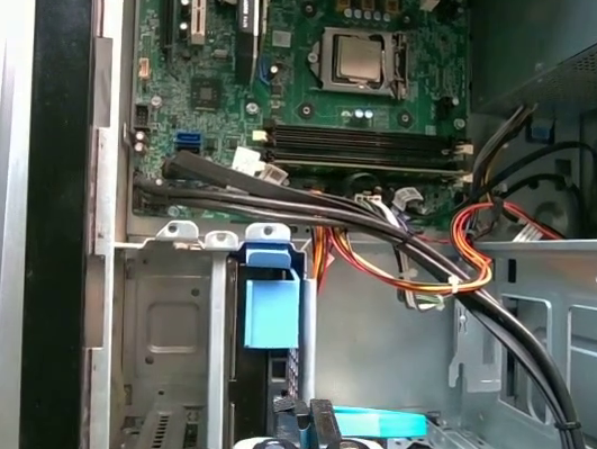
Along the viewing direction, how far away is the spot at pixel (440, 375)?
34.8 cm.

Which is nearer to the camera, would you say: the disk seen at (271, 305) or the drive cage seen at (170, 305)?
The disk.

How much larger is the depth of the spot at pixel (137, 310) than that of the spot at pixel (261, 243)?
13.3 cm.

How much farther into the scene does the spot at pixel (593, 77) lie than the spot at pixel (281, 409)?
13.8 cm.

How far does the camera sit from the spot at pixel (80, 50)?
14.5 cm.

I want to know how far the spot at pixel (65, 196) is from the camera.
14.2 cm.

